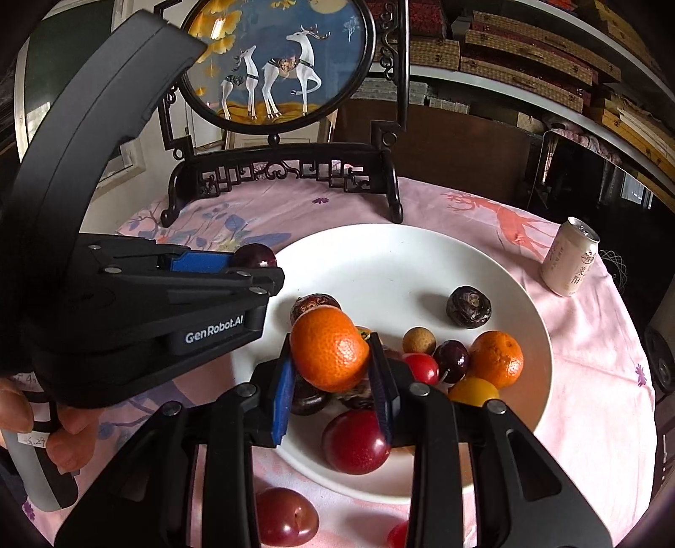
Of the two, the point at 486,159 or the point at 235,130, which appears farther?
the point at 486,159

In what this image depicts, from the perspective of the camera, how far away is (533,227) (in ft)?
1.203

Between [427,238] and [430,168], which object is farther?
[430,168]

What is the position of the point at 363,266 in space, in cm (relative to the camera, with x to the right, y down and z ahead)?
(3.0, -1.0, 26.1)

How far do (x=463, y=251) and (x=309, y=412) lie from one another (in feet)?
0.706

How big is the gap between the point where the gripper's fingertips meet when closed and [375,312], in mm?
101

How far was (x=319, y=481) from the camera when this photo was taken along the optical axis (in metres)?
0.098

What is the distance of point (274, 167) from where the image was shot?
392mm

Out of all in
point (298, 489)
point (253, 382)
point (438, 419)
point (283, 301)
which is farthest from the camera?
point (283, 301)

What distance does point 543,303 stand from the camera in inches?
9.01

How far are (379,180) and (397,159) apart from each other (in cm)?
70.2

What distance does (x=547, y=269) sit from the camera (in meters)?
0.249

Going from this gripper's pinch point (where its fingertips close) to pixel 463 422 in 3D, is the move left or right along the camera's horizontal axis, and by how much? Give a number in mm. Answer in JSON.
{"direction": "right", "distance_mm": 40}

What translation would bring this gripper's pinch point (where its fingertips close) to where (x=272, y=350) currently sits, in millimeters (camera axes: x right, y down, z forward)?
(-48, 19, 57)

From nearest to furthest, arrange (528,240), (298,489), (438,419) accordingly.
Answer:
(438,419)
(298,489)
(528,240)

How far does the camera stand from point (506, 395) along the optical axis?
147mm

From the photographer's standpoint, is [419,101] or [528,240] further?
[419,101]

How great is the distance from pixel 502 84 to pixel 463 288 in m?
0.977

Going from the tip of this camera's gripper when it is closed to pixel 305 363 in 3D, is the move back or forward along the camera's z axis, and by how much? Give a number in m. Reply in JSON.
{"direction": "back", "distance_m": 0.033}

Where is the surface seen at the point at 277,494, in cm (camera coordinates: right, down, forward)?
(-2.8, 11.0, 9.3)

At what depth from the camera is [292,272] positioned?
236mm

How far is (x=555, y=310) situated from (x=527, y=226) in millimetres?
215

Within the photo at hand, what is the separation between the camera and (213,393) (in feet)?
0.536

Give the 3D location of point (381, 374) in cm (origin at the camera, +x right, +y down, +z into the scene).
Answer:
(1.6, 3.4, 8.5)

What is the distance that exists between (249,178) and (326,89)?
19.2 cm

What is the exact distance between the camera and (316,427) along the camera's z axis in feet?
0.471

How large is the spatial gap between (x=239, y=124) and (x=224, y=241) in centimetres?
19.1
